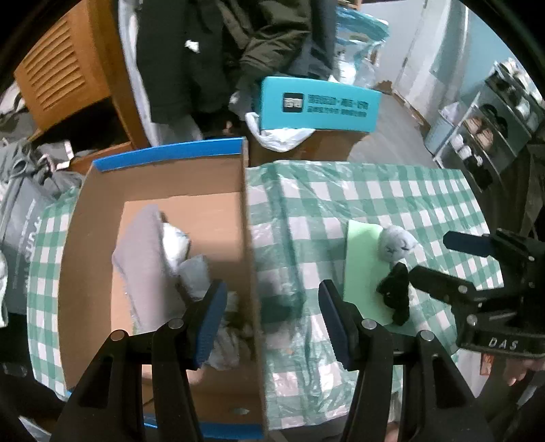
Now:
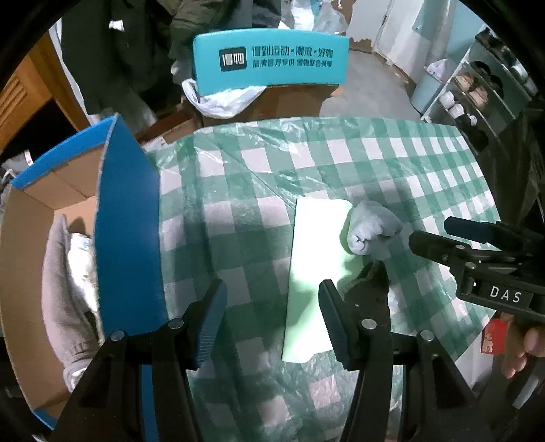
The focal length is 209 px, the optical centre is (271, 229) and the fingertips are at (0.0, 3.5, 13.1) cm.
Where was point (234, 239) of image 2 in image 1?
[310, 243]
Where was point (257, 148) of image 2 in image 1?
[321, 182]
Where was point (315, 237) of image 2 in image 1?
[359, 248]
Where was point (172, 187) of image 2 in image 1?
[259, 201]
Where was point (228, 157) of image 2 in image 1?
[302, 186]
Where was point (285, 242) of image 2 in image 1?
[341, 249]
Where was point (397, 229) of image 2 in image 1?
[413, 244]
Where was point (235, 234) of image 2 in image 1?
[310, 240]
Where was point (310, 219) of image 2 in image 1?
[356, 236]
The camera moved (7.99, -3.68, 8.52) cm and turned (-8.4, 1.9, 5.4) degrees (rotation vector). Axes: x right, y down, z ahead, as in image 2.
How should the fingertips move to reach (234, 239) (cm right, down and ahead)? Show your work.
Match in image 1: (310, 243)
Lens distortion: small
Without the rotation = (310, 243) rotated by (8.4, -1.9, -5.4) degrees = (303, 209)
Parallax in x = 303 - 234 = 69 px
Pixels from centre = 303 - 271 = 32 px
Depth = (focal length * move right - pixels from centre * move ahead) / parallax = (209 * 7.99 - 32 * 8.52) / 69 = (1669.91 - 272.64) / 69 = 1397.27 / 69 = 20.3 cm
Right of the camera = (x - centre x) * depth / focal length = (234 - 271) * 20.3 / 209 = -3.6 cm
Down from the camera = (y - centre y) * depth / focal length = (239 - 229) * 20.3 / 209 = 1.0 cm
From the fingertips = (right, down, depth) - fingertips = (-3.6, 1.0, 20.3) - (0.0, 3.5, 13.1) = (-3.6, -2.5, 7.2) cm
Between the fingers? no
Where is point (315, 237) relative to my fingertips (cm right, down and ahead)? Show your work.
Match in image 1: (359, 248)
Lens distortion: too large to triangulate
Estimated depth: about 22.3 cm
Right of the camera = (x - centre x) * depth / focal length = (315 - 271) * 22.3 / 209 = 4.7 cm
Down from the camera = (y - centre y) * depth / focal length = (237 - 229) * 22.3 / 209 = 0.9 cm
From the fingertips = (right, down, depth) - fingertips = (4.7, 0.9, 22.3) - (0.0, 3.5, 13.1) = (4.7, -2.6, 9.2) cm
Between the fingers? no
